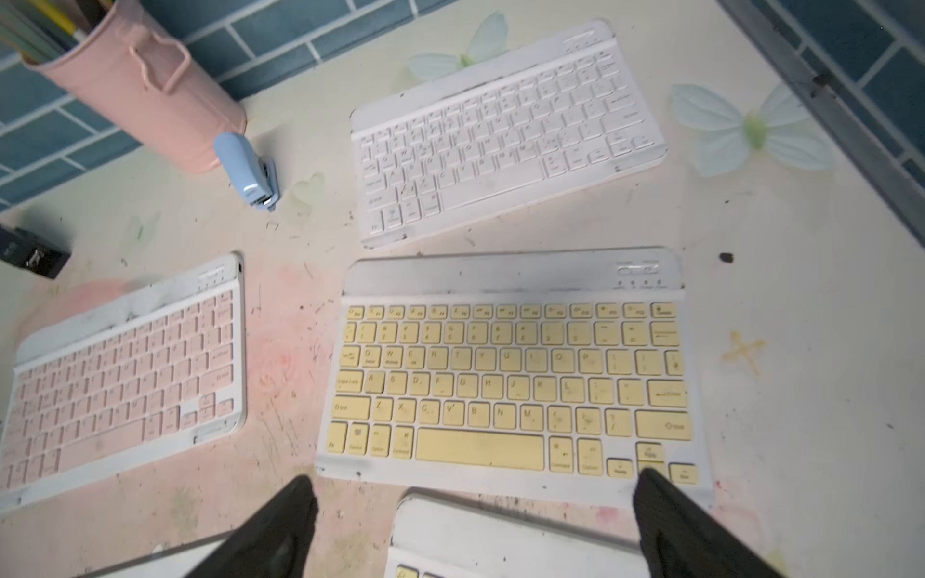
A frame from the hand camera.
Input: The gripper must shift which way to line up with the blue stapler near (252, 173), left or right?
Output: Hmm, left.
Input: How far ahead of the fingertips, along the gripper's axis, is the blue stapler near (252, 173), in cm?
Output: Around 24.3 cm forward.
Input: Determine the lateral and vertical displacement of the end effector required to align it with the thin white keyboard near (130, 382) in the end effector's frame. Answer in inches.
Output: Shift 11.8 in left and 4.0 in down.
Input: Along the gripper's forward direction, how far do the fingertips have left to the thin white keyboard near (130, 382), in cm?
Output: 16.1 cm or so.
